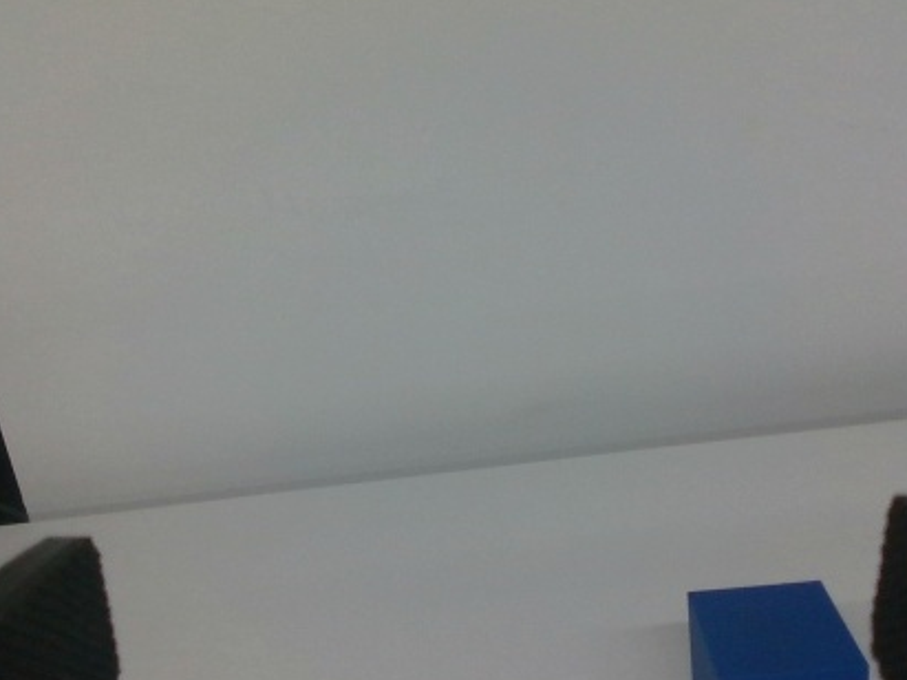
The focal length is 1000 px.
Input: Is the blue cube found on the right side of the jaws from the camera's view? True or false?
Output: True.
Input: Estimate the vertical offset, in the gripper's own frame, from the end-effector axis to the blue cube. Report lengths in cm. No need to be exact. Digits only. Count up as positive.
Output: -15
Input: How much further along its pointing direction must the tool tip go to reach the level of the blue cube? Report lengths in cm. No need to be exact. Digits only.
Output: 17
